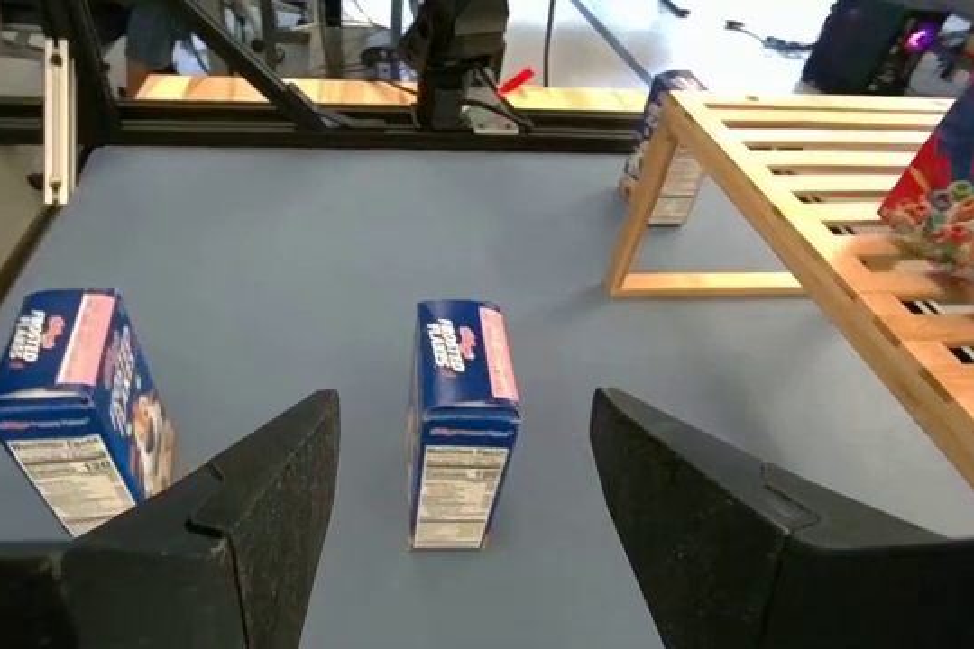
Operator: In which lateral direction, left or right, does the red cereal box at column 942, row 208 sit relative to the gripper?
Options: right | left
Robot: right
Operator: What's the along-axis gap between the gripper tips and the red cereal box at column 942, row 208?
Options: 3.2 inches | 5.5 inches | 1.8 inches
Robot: 5.5 inches
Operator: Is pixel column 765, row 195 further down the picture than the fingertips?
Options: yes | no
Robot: no
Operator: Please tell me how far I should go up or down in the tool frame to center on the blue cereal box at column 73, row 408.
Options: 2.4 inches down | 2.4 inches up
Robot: 2.4 inches down
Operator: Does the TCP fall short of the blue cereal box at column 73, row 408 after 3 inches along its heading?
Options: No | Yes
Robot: Yes
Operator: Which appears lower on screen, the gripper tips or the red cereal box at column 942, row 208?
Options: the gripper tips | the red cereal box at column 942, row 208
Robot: the gripper tips
